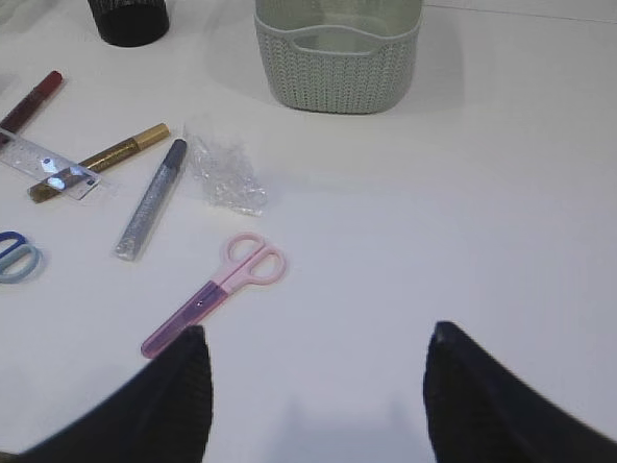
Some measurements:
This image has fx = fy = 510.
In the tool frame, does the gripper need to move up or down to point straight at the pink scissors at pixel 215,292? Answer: It's down.
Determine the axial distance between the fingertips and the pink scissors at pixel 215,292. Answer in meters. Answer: 0.225 m in the pointing direction.
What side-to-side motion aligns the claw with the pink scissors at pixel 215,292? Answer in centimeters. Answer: Looks like 7.0 cm to the left.
